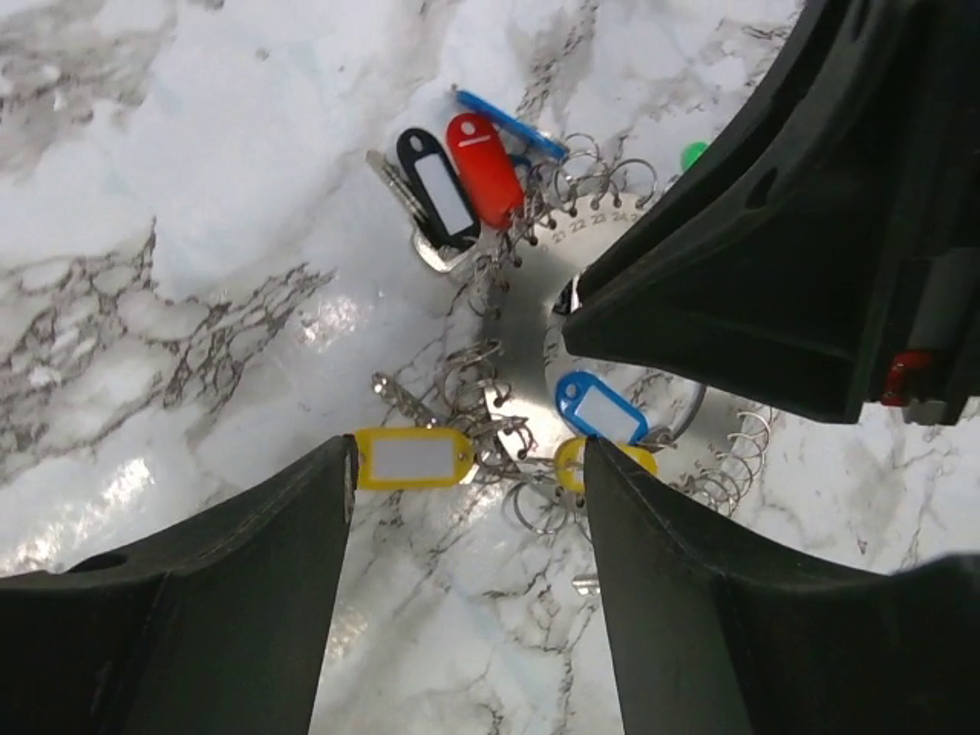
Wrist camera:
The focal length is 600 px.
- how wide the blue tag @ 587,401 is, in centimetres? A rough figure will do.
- I'd estimate 2 cm.
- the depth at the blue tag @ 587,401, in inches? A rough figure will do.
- That's 10 in.
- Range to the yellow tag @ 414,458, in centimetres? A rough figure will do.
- 22 cm.
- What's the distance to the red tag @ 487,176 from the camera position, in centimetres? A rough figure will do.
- It's about 24 cm away.
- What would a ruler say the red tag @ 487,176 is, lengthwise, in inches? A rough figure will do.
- 2 in, roughly.
